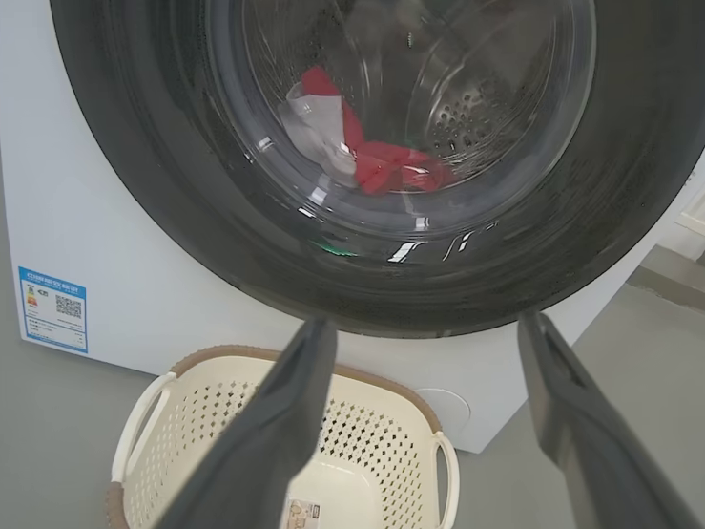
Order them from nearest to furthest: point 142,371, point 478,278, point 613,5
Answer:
point 613,5, point 478,278, point 142,371

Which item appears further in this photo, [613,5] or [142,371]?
[142,371]

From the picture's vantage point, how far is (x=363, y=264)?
1.489 feet

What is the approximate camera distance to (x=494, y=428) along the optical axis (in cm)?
55.4

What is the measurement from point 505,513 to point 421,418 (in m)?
0.231

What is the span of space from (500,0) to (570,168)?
5.86 inches

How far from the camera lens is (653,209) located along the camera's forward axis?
34.5 centimetres

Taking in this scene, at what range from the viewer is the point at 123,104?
38.1cm

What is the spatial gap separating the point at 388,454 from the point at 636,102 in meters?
0.469

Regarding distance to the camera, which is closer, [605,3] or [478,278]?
[605,3]

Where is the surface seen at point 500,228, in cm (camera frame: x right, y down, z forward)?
(14.0, -3.4, 42.7)

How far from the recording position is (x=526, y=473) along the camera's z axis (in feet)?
2.225

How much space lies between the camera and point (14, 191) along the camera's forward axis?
1.528ft

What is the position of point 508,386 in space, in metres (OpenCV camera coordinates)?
(0.178, 0.141, 0.511)

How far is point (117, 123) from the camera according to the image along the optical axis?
1.271 feet

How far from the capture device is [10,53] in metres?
0.398

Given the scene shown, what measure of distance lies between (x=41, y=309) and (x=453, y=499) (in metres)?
0.470

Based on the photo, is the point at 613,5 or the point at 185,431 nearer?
the point at 613,5

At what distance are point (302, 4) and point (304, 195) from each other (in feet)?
0.518

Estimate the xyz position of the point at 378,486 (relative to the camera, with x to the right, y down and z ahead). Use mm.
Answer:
(32, 277, 576)

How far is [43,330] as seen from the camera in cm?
55.5

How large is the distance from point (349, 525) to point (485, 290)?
1.051ft

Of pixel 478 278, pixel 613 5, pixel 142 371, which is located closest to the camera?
pixel 613 5
